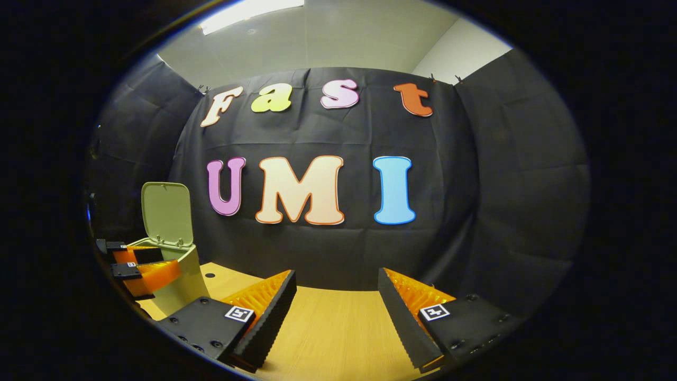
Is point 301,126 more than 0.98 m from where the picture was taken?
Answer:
Nope
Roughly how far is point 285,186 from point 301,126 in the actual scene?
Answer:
About 0.333 m
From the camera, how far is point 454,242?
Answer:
About 0.645 m
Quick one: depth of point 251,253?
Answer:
About 0.683 m
